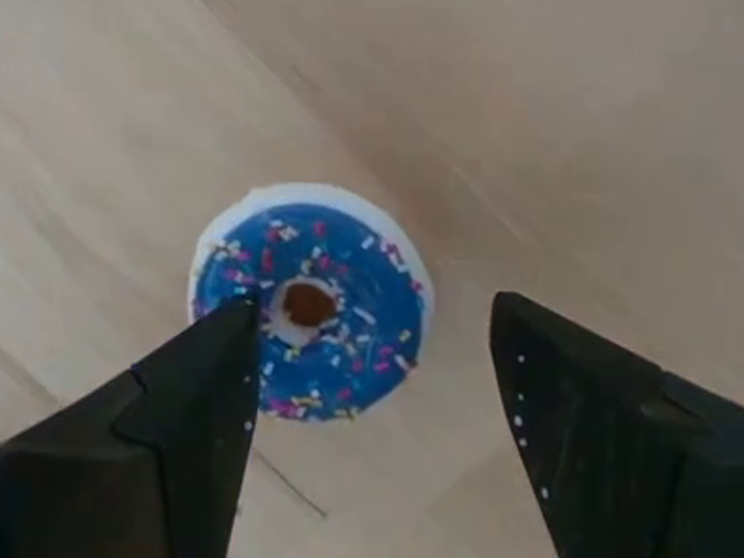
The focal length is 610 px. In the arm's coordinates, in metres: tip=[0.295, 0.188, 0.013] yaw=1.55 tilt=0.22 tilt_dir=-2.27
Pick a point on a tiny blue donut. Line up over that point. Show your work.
Tiny blue donut: pixel (305, 248)
Where the gripper would land: (389, 313)
Offset right in the image ≈ -0.015 m
Offset up in the image ≈ 0.012 m
Image right, in the arm's axes = (cos(yaw), sin(yaw)) = (cos(1.55), sin(1.55)) = (0.021, 1.000)
Image up, in the arm's axes = (-sin(yaw), cos(yaw)) = (-1.000, 0.021)
Move = offset right × image right + offset up × image up = -0.015 × (0.021, 1.000) + 0.012 × (-1.000, 0.021) = (-0.012, -0.015) m
Goal = tip + move = (0.295, 0.188) + (-0.012, -0.015) = (0.283, 0.173) m
Length of the move = √((-0.012)² + (-0.015)²) = 0.019 m
Lined up before the move (within 0.02 m)? 0.019 < 0.02, so yes
